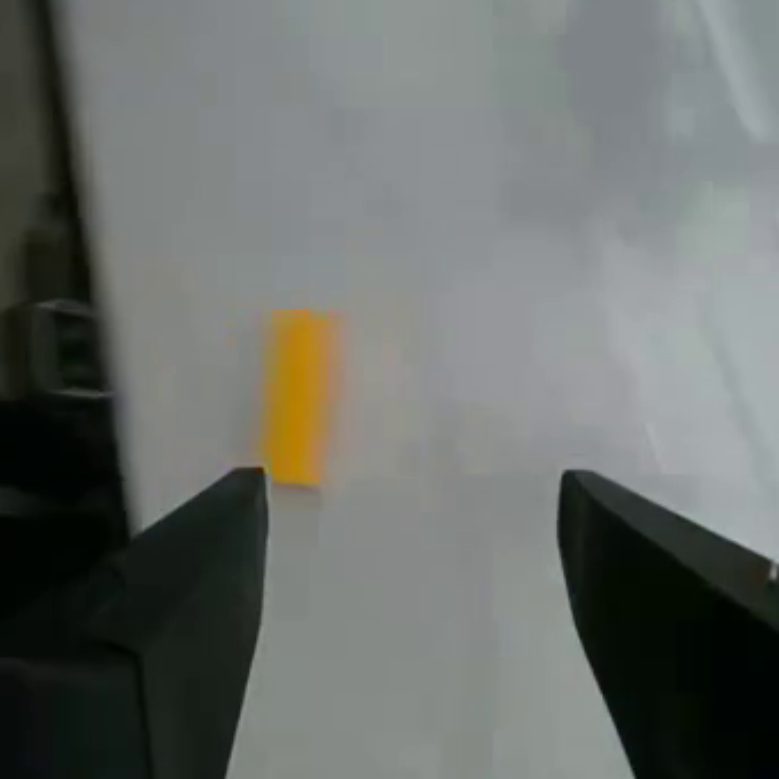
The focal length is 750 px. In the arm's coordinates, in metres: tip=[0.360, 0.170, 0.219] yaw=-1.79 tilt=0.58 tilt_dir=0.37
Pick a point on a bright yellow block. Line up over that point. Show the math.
Bright yellow block: at (296, 376)
Going straight down, the gripper lands at: (543, 473)
Error right in the picture ~ -0.107 m
Error up in the picture ~ 0.043 m
Picture right, in the arm's axes = (cos(yaw), sin(yaw)) = (cos(-1.79), sin(-1.79)) = (-0.217, -0.976)
Picture up, in the arm's axes = (-sin(yaw), cos(yaw)) = (0.976, -0.217)
Move = error right * picture right + error up * picture up = -0.107 * (-0.217, -0.976) + 0.043 * (0.976, -0.217) = (0.065, 0.095) m
Goal = tip + move = (0.360, 0.170) + (0.065, 0.095) = (0.425, 0.265) m
Length of the move = sqrt(0.065**2 + 0.095**2) = 0.115 m
Lined up to begin with (within 0.02 m)? 0.115 >= 0.02, so no
